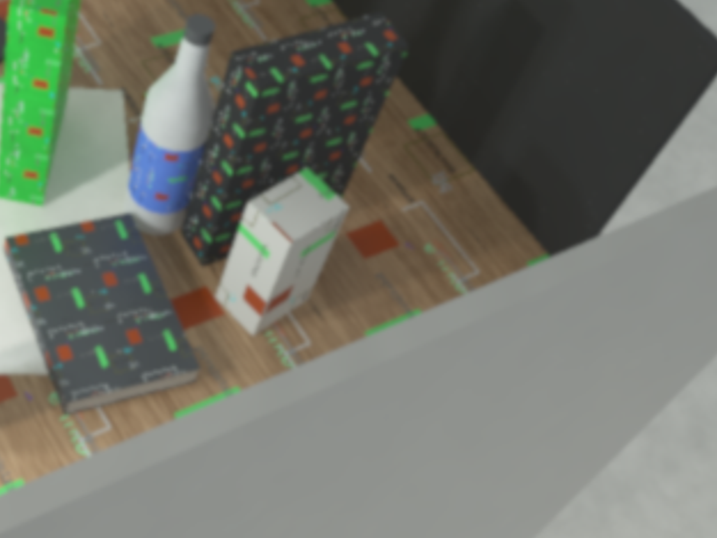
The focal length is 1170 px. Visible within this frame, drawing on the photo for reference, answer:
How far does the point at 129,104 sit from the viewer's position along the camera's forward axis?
1494 millimetres

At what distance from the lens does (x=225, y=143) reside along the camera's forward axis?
1232 mm

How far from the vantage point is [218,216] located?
1298 millimetres

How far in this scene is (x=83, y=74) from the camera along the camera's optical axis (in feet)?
4.93

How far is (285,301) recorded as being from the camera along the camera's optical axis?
4.358ft

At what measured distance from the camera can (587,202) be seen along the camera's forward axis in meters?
1.46

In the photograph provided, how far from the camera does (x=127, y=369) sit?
122.5 cm

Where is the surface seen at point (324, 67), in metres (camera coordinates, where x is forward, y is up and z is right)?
(1.188, 0.204, -0.037)

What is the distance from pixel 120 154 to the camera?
143.7cm

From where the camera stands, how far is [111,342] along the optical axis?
4.066 feet
